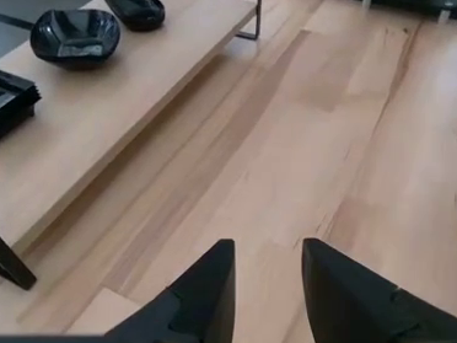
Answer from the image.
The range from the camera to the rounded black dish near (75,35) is 39.6 centimeters.
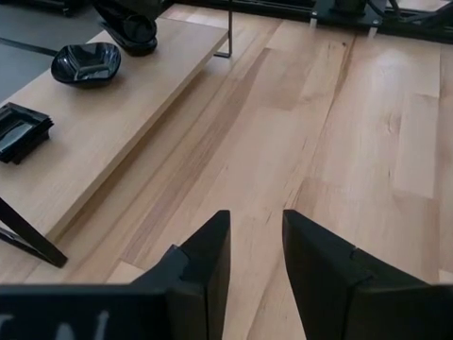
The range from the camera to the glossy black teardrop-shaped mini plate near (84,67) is 38.2 centimeters.
